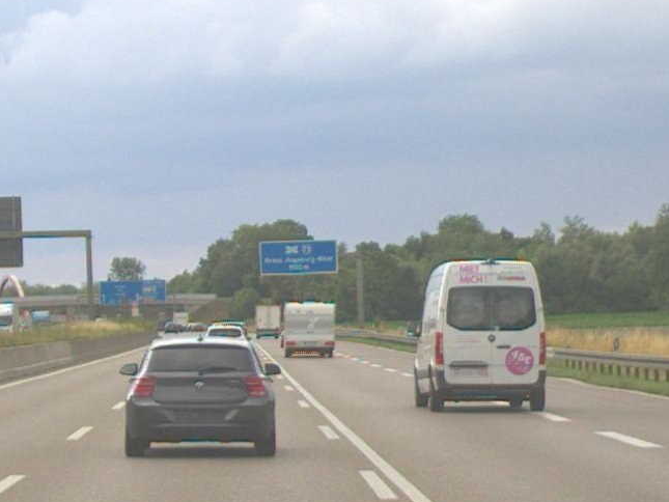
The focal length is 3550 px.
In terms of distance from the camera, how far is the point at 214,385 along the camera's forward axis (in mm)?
39692

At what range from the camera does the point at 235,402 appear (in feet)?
130

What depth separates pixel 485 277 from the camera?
60.8 m

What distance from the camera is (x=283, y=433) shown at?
39.7m

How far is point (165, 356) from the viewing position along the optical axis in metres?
39.7

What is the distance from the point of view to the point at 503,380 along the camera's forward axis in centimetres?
6069
